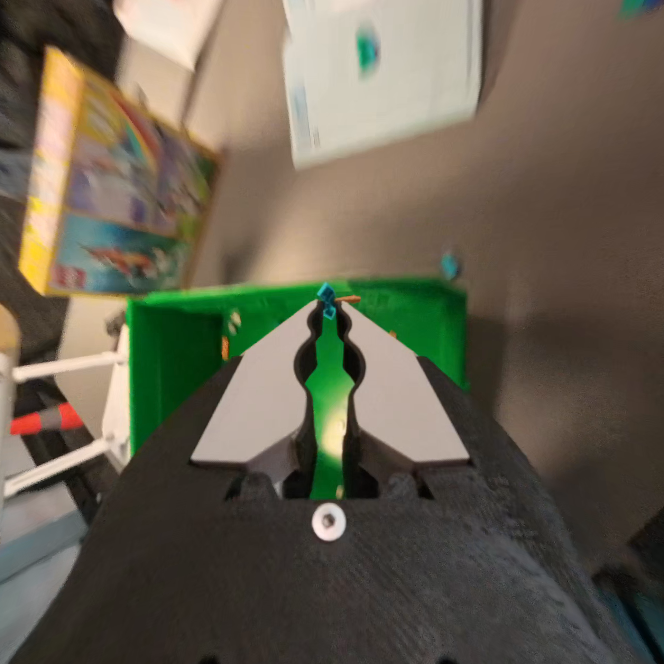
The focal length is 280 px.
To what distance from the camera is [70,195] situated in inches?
9.54

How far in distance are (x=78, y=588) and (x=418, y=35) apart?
1.127 ft

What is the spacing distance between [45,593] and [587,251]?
3021 millimetres

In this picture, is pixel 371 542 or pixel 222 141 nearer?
pixel 371 542

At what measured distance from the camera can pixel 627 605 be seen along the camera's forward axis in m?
0.30

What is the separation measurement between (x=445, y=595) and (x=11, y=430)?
168.6 centimetres

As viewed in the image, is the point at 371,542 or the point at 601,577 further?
the point at 601,577

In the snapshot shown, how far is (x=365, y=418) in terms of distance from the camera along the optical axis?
74 millimetres

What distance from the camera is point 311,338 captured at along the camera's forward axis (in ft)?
0.34

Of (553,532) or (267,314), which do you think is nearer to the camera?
(553,532)

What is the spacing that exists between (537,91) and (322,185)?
7.05 inches

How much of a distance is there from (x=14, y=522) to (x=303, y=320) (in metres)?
2.89

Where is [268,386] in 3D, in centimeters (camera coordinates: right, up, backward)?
(-1.9, -1.6, -8.4)

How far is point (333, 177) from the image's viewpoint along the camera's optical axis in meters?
0.28

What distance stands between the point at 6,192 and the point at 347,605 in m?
2.56

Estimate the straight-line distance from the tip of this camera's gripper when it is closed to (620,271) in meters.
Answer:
0.20

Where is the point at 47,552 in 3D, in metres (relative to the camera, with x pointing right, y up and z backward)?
(-1.868, -1.448, -1.830)

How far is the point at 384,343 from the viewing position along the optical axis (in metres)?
0.10

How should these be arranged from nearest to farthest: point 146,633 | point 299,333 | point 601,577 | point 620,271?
point 146,633 → point 299,333 → point 620,271 → point 601,577

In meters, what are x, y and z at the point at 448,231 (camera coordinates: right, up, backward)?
(0.098, 0.084, -0.233)

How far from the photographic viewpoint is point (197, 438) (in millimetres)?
69

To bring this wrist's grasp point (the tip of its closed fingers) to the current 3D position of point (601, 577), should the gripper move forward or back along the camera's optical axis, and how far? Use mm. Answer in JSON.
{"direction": "forward", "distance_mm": 69}

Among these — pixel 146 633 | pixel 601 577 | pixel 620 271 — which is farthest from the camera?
pixel 601 577

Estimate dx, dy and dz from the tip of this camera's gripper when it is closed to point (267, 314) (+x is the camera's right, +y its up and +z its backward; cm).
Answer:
(-7.3, 0.4, -16.4)

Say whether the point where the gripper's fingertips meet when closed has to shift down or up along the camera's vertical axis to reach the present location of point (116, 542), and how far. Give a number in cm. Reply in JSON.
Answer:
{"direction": "down", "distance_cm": 5.3}

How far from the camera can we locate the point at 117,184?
26.4 cm

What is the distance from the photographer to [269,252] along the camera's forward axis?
0.32 metres
